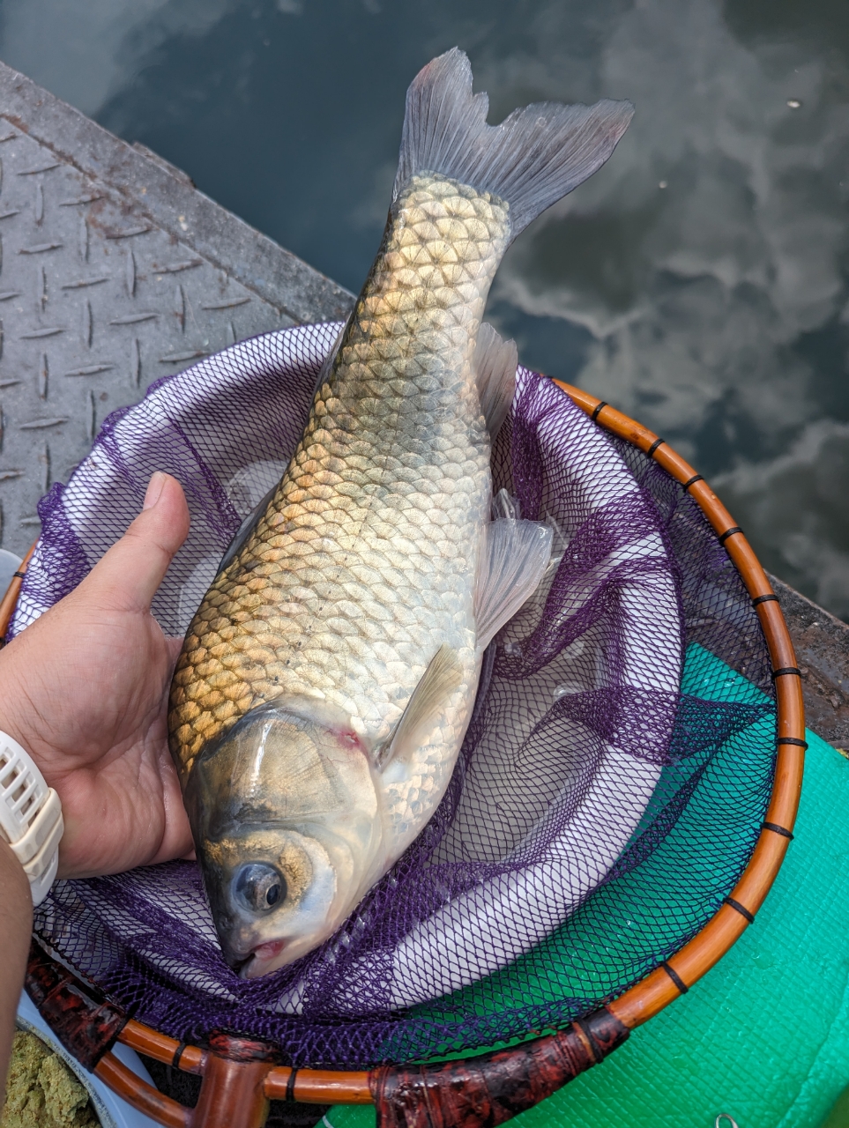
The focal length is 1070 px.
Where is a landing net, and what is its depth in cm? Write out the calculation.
Position in the image: (534, 776)
Edge pixels: (105, 426), (687, 939)
Size in pixels = sqrt((687 - 105)^2 + (939 - 426)^2) = 776 px
Actual size: about 33.0 cm
Distance from the camera = focal length * actual size / size in pixels = 1070 * 33.0 / 776 = 45.5 cm
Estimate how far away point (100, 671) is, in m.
0.433
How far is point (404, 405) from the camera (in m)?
0.425
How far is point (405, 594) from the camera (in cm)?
41.9
